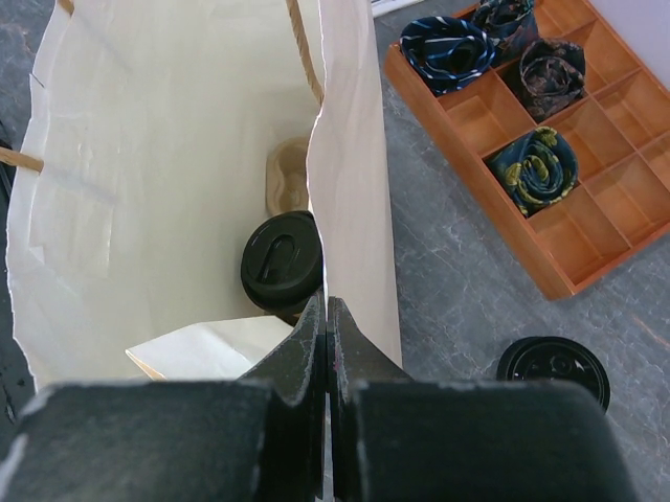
camera distance: the surface at (223,241) less than the surface at (642,54)? Yes or no?
Answer: yes
camera distance: the surface at (577,338) less than the surface at (190,250)? Yes or no?
Answer: no
camera distance: the surface at (617,41) less than the surface at (242,235)? Yes or no?
Answer: no
How far from the surface at (617,41) is the surface at (223,241)?
Answer: 21.3 inches
What depth does the camera see the surface at (231,222) at?
Answer: 12.9 inches
How much distance lies between the surface at (577,338) and the surface at (190,250), point to point?
Answer: 16.5 inches
Can you estimate how far the surface at (231,222) is from the surface at (242,235)?
Answer: 0.7 inches
